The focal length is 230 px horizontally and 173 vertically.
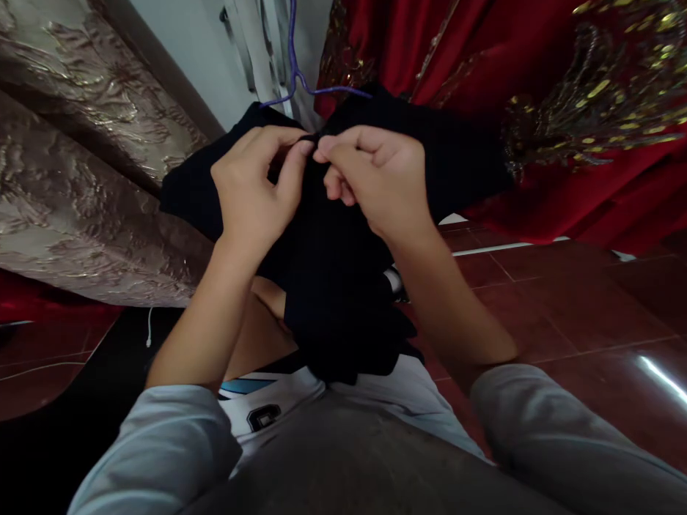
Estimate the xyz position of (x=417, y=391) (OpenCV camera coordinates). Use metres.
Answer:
(0.125, 0.311, 0.437)

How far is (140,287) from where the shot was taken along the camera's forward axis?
407 millimetres

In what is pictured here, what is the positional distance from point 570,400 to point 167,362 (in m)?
0.361

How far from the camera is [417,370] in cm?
46.6

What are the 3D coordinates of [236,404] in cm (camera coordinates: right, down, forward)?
(-18.0, 32.4, 37.1)

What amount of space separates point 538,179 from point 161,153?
527mm

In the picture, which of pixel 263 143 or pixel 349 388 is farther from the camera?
pixel 349 388

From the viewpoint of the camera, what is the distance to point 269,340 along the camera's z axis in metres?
0.420

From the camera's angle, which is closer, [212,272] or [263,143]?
[263,143]

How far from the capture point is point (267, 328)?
42.1 centimetres

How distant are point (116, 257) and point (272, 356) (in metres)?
0.350

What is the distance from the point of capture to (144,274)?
39.3cm

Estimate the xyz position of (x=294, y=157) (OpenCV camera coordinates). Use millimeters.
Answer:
(-41, -108, 183)

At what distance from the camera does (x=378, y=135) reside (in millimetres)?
179

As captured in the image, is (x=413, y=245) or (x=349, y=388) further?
(x=349, y=388)

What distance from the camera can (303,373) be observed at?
17.25 inches

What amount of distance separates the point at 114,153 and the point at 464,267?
1.396 m

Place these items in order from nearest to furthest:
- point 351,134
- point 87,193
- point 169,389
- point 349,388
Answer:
point 351,134
point 169,389
point 87,193
point 349,388

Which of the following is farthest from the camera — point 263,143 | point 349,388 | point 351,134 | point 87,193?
point 349,388

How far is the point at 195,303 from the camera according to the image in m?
0.212

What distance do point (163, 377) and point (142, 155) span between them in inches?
16.32

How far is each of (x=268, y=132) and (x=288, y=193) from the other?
5.7cm

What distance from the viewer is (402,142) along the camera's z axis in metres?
0.173
